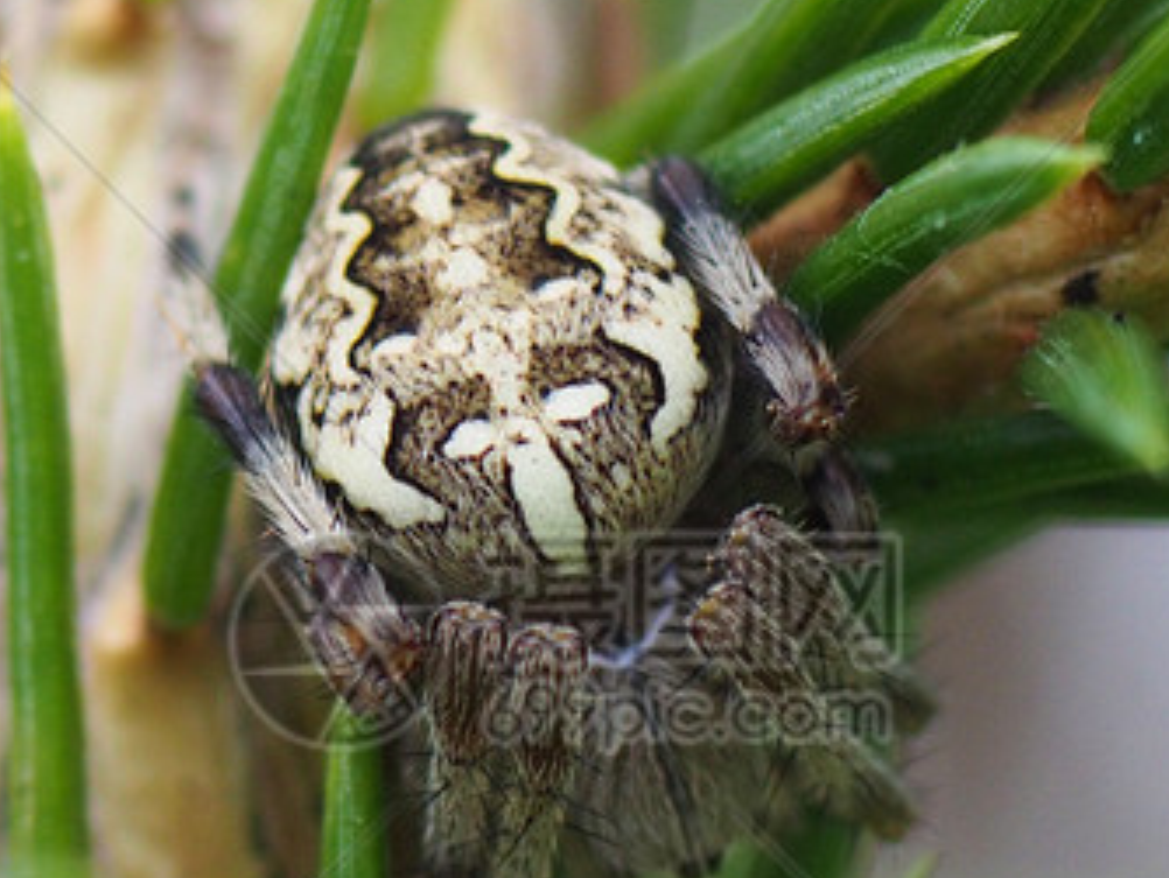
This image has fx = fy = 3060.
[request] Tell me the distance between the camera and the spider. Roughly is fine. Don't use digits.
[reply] four centimetres
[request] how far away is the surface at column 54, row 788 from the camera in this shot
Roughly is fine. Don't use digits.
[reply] four centimetres
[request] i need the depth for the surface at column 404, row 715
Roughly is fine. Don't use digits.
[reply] four centimetres
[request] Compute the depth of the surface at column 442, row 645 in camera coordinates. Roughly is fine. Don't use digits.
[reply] four centimetres
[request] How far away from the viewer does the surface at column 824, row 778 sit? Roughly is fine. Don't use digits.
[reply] four centimetres
